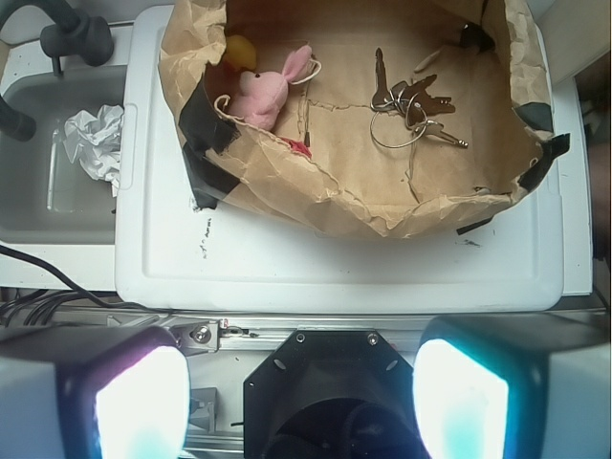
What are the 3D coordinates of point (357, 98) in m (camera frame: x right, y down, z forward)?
(0.062, -0.128, 0.292)

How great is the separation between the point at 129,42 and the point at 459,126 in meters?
0.338

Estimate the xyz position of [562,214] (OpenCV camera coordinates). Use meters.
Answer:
(0.258, -0.019, 0.279)

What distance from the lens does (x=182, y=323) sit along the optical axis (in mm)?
283

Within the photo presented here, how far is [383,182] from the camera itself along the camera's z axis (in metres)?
0.287

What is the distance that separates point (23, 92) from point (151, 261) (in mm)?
250

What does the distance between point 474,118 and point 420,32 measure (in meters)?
0.098

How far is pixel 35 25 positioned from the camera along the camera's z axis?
0.304m

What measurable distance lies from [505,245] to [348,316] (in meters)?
0.157

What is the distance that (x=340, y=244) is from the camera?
0.284m

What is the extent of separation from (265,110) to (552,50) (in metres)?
0.279

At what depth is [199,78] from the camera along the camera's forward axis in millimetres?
168

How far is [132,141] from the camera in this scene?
29.5 centimetres

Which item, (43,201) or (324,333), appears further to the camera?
(43,201)

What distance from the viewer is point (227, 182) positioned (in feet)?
0.659

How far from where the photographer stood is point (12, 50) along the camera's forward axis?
317mm

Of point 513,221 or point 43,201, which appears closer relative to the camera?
point 513,221

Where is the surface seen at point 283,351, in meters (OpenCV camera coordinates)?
(-0.006, 0.097, 0.259)

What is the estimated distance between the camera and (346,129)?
0.951 feet

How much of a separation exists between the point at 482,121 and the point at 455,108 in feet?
0.088
